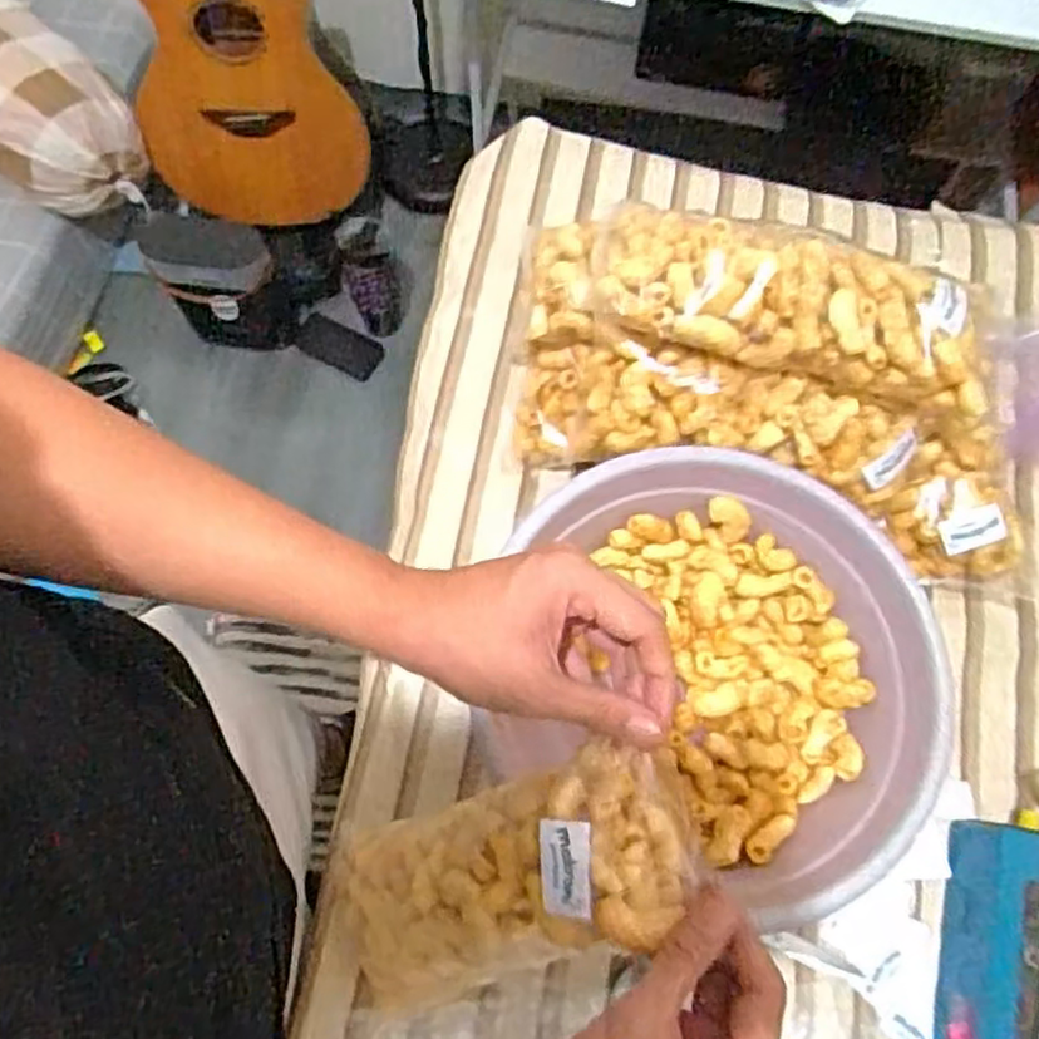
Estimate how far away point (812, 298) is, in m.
0.57
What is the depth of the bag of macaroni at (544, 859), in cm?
50.5
